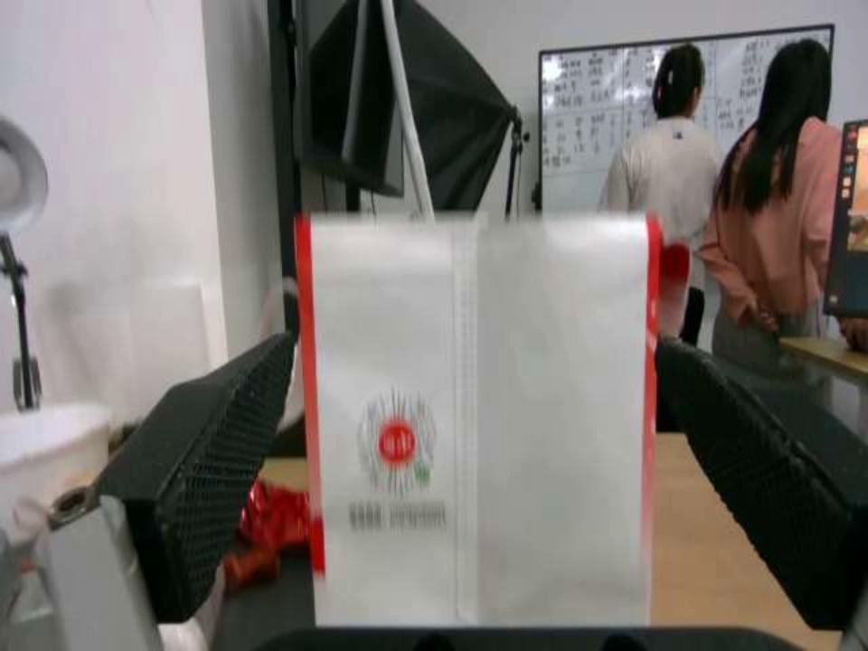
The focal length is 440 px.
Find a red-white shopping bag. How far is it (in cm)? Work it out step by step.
Pixel: (477, 358)
Endpoints: (307, 422), (654, 420)
Apparent span = √((654 − 307)² + (422 − 420)²) = 347 px
Actual span ≈ 18.6 cm
Depth = focal length × actual span / apparent span = 440 × 18.6 / 347 = 23.6 cm
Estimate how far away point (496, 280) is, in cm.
23.4
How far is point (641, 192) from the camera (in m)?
1.871
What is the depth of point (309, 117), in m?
0.885
